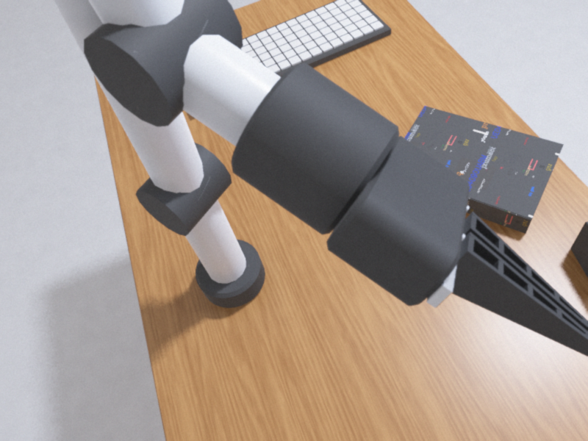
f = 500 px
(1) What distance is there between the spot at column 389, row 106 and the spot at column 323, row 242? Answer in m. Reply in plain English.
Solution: Roughly 0.252 metres in a straight line.
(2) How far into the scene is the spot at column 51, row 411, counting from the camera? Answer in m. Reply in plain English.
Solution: 1.371 metres.
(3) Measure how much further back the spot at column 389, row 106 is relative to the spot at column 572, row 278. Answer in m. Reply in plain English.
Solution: 0.193 metres more distance.
